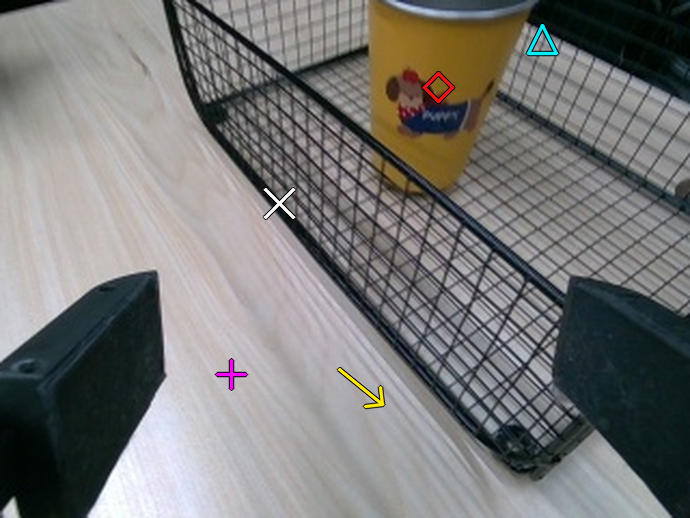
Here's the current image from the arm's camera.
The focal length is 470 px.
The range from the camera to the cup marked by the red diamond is 230 mm.
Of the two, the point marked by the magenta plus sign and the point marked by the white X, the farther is the point marked by the white X.
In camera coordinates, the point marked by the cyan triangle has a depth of 416 mm.
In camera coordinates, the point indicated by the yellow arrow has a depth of 216 mm.
